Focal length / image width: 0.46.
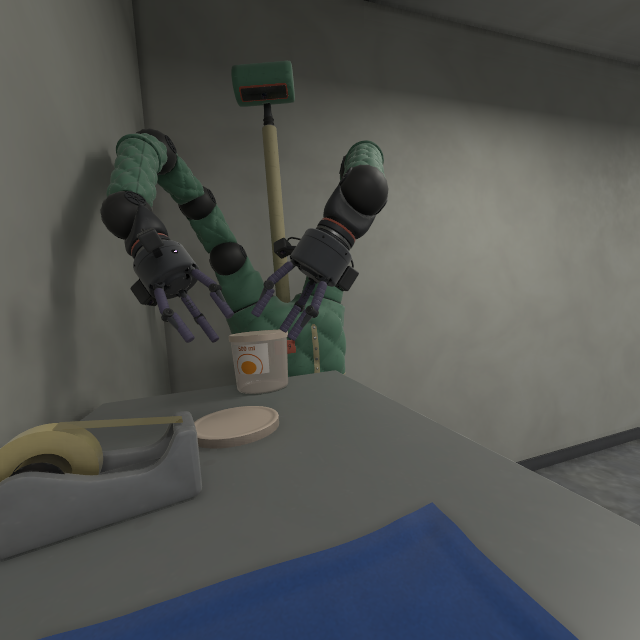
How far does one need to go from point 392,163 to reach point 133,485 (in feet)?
5.55

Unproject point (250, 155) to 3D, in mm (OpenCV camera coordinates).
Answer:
(-304, -720, 1355)

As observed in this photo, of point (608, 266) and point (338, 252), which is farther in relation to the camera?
point (608, 266)

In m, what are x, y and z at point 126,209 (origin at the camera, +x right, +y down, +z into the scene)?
(-0.302, -0.173, 0.484)

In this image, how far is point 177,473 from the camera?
0.24m

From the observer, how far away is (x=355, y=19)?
1486 mm

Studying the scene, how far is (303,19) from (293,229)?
957mm

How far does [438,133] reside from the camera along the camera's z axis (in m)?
1.64

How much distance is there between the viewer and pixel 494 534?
0.19 metres

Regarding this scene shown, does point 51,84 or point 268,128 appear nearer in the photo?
point 51,84

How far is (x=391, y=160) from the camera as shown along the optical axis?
1.56m

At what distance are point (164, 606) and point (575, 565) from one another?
8.24 inches

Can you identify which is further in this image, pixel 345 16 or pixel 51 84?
pixel 345 16

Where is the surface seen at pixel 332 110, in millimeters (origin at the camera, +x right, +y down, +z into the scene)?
(59, -989, 1461)

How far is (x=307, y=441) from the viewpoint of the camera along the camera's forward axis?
33.5 cm

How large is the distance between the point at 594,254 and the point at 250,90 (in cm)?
226.0

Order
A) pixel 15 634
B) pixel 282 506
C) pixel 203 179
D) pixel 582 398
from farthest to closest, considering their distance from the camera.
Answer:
1. pixel 582 398
2. pixel 203 179
3. pixel 282 506
4. pixel 15 634

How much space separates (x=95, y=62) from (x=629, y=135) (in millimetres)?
3008

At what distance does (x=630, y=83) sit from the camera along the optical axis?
2075 millimetres

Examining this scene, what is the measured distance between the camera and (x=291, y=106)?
140.4 centimetres

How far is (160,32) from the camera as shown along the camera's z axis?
124.2 centimetres

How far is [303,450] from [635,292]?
2865 millimetres

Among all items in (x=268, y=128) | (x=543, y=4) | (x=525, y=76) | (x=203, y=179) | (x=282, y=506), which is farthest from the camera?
(x=525, y=76)
